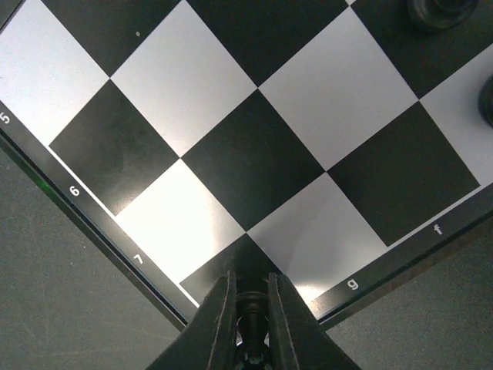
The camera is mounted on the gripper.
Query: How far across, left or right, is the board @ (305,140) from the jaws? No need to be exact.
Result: Right: 15 millimetres.
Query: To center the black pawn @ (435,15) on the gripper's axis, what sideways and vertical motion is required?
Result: Right: 45 millimetres and up: 77 millimetres.
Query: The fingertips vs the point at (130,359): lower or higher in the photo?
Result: Higher.
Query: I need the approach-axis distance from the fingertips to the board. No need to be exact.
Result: Approximately 14 millimetres.
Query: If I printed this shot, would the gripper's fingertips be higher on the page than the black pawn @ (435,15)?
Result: No.
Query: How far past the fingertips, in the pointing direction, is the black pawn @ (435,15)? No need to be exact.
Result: Approximately 15 millimetres.
